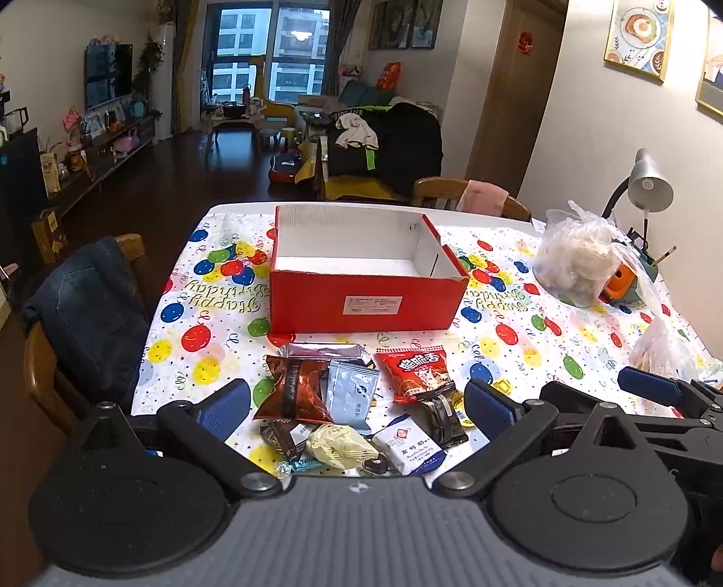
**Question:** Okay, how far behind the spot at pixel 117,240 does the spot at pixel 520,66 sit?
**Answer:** Approximately 1.35 m.

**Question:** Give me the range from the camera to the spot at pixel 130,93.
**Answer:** Approximately 2.89 m.

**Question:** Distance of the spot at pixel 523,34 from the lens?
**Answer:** Approximately 1.75 m.

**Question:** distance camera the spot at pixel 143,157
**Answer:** Approximately 3.14 m.

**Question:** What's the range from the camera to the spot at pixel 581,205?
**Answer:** Approximately 1.11 m.

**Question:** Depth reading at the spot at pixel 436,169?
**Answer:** Approximately 2.23 m.

